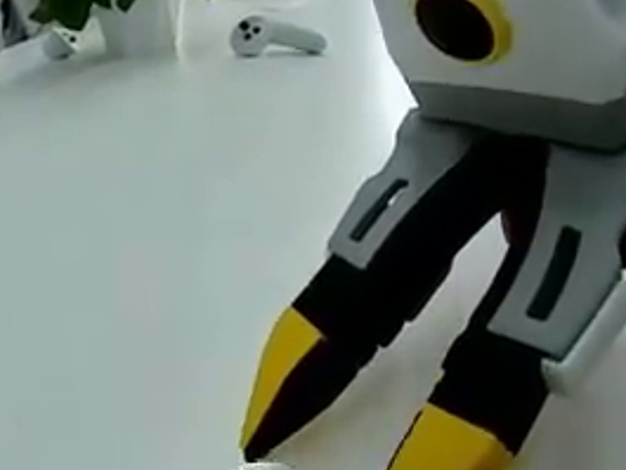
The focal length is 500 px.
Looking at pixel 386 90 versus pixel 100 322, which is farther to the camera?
pixel 386 90

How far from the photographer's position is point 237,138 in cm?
38.8

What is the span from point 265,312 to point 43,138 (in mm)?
331

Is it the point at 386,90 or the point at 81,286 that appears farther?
the point at 386,90

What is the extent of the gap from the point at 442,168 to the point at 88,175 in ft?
0.896

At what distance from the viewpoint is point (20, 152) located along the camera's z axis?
0.389 metres

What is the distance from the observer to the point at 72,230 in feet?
0.896

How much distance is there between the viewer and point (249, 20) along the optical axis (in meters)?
0.646

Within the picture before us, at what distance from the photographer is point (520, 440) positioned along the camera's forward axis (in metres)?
0.107

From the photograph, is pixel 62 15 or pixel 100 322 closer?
pixel 100 322

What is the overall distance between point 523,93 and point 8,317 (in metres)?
0.233

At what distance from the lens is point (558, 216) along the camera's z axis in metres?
0.123

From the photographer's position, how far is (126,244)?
0.260 metres

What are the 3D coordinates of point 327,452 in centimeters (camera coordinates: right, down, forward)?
(0.5, 7.2, 15.6)

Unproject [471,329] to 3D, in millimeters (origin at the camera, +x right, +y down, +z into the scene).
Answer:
(41, 23, 122)

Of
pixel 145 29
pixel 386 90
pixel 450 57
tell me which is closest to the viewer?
pixel 450 57

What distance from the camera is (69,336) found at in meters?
0.199

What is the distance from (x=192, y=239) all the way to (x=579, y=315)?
0.666 ft

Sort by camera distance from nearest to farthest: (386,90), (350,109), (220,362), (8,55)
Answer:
(220,362)
(350,109)
(386,90)
(8,55)

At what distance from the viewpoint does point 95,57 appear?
0.722 metres

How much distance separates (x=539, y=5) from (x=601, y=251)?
0.201 feet

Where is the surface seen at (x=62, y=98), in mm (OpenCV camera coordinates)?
(-295, -171, 532)

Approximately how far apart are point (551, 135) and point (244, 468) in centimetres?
13.1
